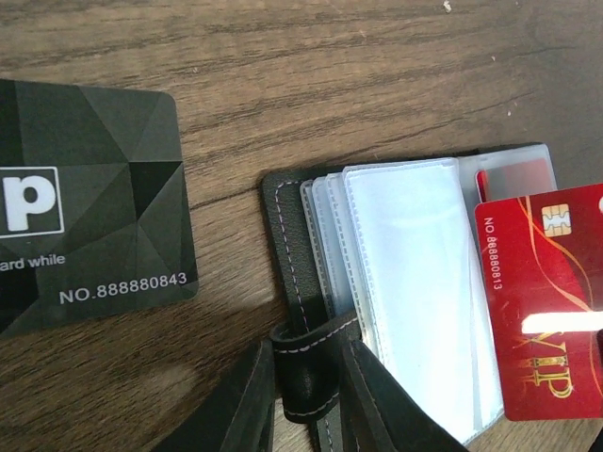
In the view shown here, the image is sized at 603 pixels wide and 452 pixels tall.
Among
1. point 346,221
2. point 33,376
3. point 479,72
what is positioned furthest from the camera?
point 479,72

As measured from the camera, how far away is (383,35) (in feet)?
0.458

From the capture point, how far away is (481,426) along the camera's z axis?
127 mm

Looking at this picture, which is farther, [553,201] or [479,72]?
[479,72]

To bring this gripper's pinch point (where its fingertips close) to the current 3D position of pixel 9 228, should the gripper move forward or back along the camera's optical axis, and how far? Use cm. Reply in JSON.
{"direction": "back", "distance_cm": 1.9}

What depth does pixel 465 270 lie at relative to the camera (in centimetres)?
13.0

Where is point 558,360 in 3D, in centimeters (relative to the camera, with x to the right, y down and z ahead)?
(9.2, 4.8, 13.3)

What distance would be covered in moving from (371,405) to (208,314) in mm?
50

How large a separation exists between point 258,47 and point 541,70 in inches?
6.70

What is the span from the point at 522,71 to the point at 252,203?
0.556 ft

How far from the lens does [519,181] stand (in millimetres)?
155

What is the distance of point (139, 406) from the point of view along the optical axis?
0.280 feet

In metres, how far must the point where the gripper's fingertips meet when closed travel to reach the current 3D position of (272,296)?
0.021

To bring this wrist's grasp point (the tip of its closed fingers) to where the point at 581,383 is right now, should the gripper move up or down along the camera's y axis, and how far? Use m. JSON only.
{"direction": "down", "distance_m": 0.021}

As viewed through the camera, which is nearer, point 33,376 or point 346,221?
point 33,376

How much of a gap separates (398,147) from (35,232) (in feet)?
0.373

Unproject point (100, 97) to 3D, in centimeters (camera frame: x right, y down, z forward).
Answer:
(-4.9, -3.2, 8.8)

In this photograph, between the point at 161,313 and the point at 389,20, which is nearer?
the point at 161,313

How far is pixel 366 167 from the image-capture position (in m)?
0.110

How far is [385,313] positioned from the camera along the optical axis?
0.107 m

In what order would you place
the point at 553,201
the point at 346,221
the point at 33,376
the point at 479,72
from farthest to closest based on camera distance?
the point at 479,72
the point at 553,201
the point at 346,221
the point at 33,376

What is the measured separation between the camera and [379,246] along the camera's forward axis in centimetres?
10.9

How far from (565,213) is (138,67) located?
141mm

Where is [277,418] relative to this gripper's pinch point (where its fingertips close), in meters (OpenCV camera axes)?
(-0.008, 0.018, 0.007)

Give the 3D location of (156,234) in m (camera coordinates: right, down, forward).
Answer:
(-0.037, 0.001, 0.091)

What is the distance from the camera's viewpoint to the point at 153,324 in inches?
3.50
